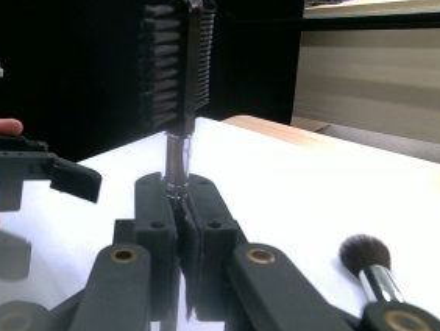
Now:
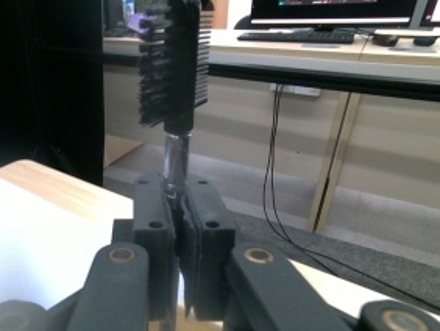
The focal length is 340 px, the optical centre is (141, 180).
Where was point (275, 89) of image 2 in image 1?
out of view
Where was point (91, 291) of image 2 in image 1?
on the gripper
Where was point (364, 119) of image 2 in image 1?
out of view
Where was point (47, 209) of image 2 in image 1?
[292, 150]
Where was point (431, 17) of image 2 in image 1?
out of view
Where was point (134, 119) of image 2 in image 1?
[321, 97]
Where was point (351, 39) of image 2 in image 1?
out of view
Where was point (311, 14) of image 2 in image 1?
out of view
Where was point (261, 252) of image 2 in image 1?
on the gripper
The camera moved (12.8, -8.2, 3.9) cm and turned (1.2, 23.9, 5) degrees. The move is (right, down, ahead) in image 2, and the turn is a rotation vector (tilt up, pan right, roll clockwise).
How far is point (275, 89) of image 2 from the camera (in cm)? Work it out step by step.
In image 1: out of view, so can't triangulate
Depth by eye ≈ 127.1 cm
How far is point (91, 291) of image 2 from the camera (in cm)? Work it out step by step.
In image 1: it moves with the camera, so can't triangulate
Depth by eye ≈ 6.0 cm
